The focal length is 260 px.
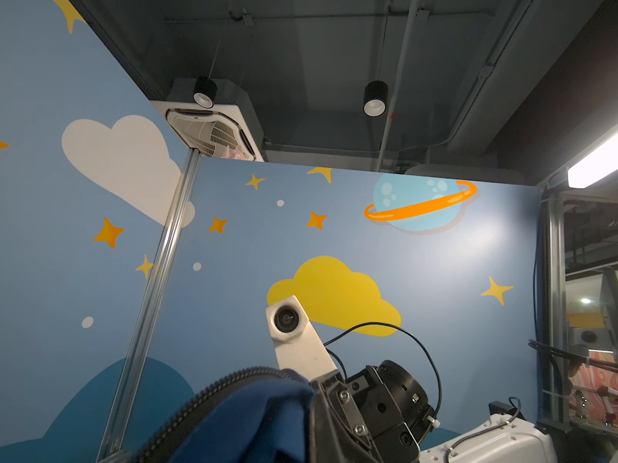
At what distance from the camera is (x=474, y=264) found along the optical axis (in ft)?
2.21

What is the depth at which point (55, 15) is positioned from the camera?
1.554ft

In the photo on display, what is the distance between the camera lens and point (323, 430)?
0.07 meters

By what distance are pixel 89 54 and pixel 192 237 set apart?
1.432ft

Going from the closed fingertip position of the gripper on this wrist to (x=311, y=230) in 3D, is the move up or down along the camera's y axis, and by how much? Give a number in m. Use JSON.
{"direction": "up", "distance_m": 0.055}

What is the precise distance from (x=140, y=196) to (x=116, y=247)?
0.459 ft

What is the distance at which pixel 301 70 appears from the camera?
2.87 metres

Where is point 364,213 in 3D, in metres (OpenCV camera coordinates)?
(0.155, -0.043, 0.751)

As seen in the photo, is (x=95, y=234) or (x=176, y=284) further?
(x=176, y=284)

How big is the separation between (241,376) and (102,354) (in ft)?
2.45

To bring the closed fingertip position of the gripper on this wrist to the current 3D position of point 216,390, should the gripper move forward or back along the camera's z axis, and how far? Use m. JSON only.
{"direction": "back", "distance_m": 0.017}

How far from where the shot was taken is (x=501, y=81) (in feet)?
6.74

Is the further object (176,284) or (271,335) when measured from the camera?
(176,284)

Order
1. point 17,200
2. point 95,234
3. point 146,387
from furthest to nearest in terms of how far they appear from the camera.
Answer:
point 146,387 > point 95,234 > point 17,200

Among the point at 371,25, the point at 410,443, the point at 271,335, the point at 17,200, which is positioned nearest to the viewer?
the point at 410,443

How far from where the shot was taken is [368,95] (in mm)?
1961

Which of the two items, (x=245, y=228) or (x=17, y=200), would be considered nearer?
(x=17, y=200)

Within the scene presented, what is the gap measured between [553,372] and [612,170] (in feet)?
1.30

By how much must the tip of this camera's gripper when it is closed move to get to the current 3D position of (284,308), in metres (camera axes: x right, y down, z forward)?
(-0.019, 0.006, 0.138)

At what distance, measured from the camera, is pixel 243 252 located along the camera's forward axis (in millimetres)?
757

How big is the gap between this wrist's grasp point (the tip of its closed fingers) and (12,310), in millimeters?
612

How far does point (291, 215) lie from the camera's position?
0.78m

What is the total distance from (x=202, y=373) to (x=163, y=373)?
0.12 meters

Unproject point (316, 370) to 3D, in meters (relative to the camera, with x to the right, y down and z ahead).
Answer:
(0.006, 0.108, 0.206)

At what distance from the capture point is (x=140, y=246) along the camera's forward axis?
0.69 meters

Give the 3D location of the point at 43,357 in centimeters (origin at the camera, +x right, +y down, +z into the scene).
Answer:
(-51.8, 22.7, 47.1)

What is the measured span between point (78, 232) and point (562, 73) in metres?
3.14
